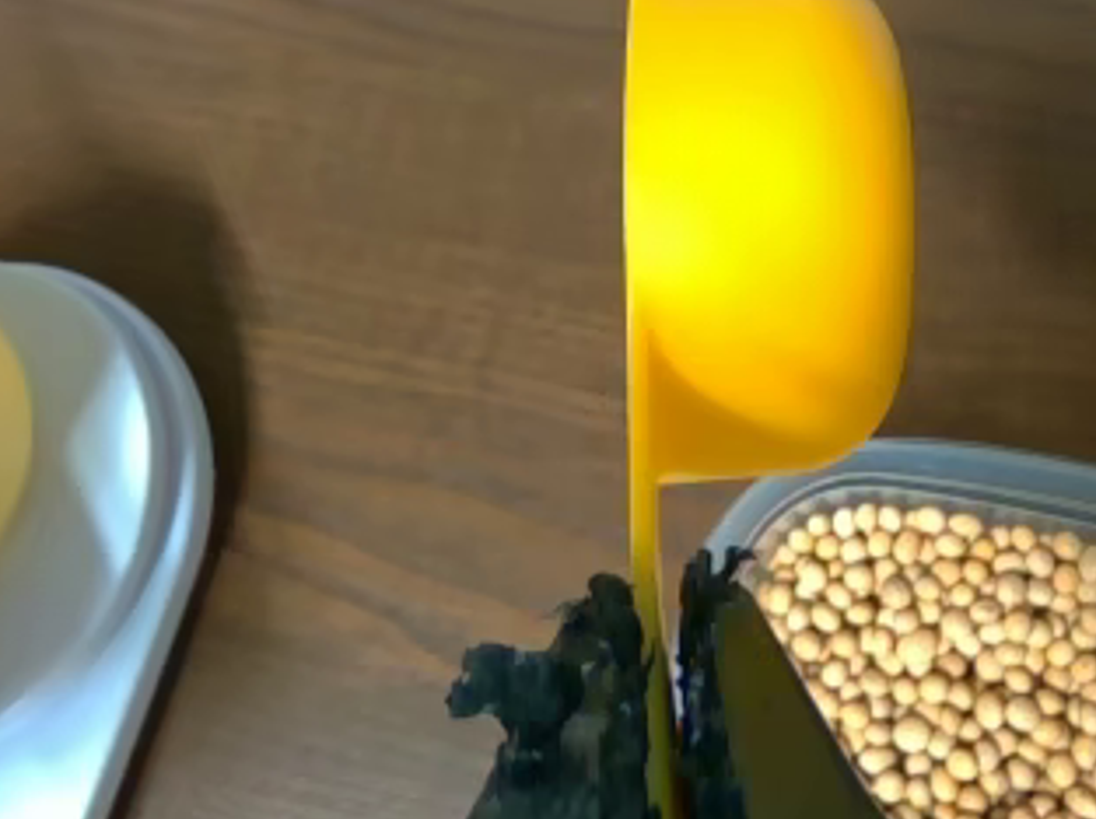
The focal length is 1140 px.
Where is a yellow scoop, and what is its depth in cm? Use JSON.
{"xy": [768, 141], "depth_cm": 10.0}
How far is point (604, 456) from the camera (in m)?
0.331
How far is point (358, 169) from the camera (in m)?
0.376
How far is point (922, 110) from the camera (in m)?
0.358
